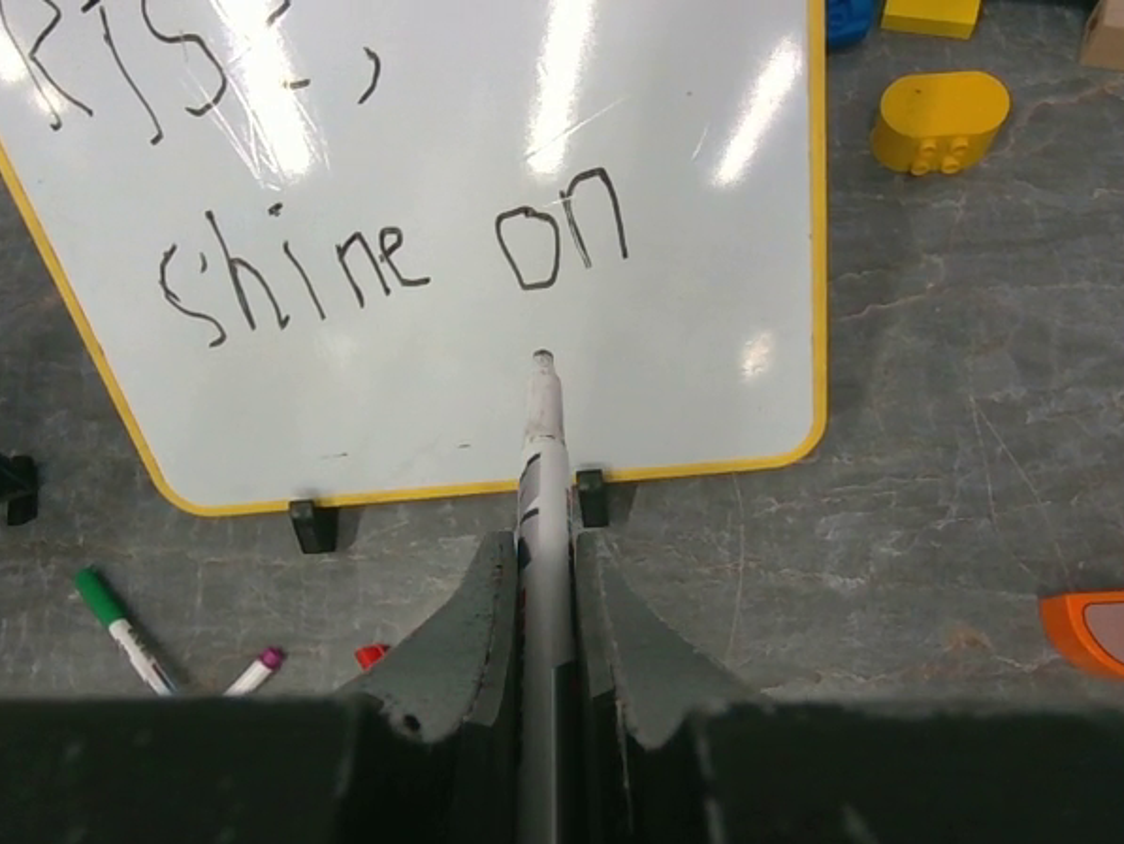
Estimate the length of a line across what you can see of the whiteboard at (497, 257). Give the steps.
True span ≈ 35.0 cm
Endpoints: (46, 257), (823, 257)
Span in the image = 823 − 46 = 777 px
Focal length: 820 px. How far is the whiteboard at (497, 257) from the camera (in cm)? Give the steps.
Depth = focal length × true span / span in the image = 820 × 35.0 / 777 = 36.9 cm
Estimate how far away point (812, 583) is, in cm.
40.0
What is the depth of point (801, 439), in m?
0.384
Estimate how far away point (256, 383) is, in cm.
39.8
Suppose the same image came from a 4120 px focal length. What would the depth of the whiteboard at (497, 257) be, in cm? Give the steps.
Depth = focal length × true span / span in the image = 4120 × 35.0 / 777 = 185.6 cm
